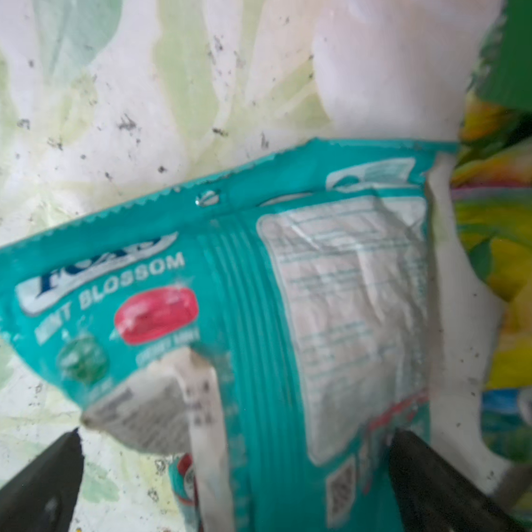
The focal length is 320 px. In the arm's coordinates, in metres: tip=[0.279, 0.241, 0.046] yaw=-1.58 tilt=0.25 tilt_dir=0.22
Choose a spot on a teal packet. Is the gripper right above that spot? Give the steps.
Teal packet: at (186, 300)
Spot straight below the gripper: (237, 385)
Gap right in the image ~ -0.008 m
Gap up in the image ~ 0.049 m
Image right, in the arm's axes = (cos(yaw), sin(yaw)) = (cos(-1.58), sin(-1.58)) = (-0.009, -1.000)
Image up, in the arm's axes = (-sin(yaw), cos(yaw)) = (1.000, -0.009)
Move = gap right * image right + gap up * image up = -0.008 * (-0.009, -1.000) + 0.049 * (1.000, -0.009) = (0.049, 0.008) m
Target = tip + move = (0.279, 0.241) + (0.049, 0.008) = (0.328, 0.249) m
Length of the move = sqrt(0.049**2 + 0.008**2) = 0.050 m
Lined up (within 0.02 m)? 0.050 >= 0.02, so no
